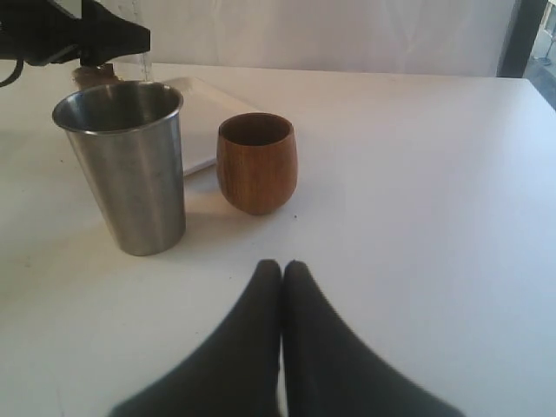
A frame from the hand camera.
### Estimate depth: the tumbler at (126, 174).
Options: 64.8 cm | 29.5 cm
29.5 cm

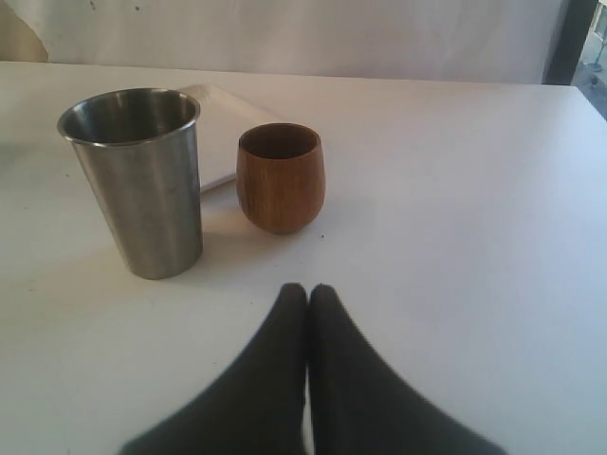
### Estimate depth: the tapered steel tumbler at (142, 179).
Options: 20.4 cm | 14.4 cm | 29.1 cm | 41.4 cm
29.1 cm

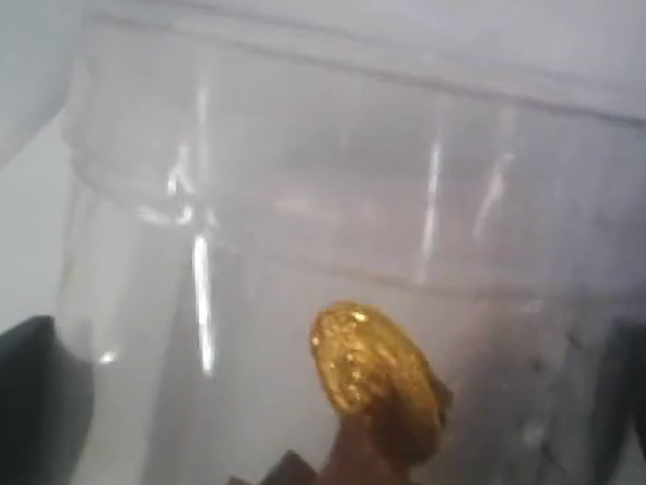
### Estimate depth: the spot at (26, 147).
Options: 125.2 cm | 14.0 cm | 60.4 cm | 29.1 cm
29.1 cm

